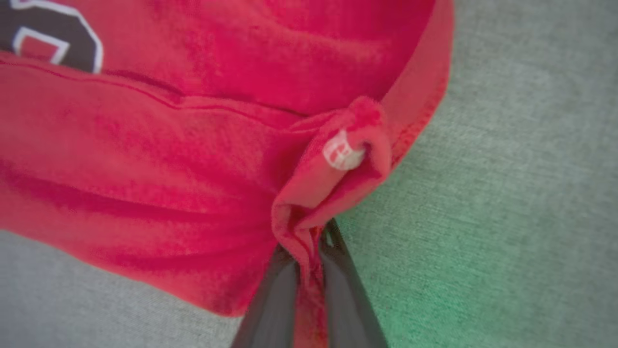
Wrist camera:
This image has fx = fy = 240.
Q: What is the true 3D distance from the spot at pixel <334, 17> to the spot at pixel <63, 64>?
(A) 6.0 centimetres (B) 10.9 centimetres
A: B
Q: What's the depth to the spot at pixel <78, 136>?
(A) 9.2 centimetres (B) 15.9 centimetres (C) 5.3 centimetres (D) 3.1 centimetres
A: A
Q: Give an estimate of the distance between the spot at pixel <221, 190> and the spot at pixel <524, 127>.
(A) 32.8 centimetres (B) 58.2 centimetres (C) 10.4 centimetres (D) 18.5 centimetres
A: C
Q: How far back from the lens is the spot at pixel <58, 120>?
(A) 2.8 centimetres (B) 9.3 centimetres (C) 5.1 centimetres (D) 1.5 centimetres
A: B
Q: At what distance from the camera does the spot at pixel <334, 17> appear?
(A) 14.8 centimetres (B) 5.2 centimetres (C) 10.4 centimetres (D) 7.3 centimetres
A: D
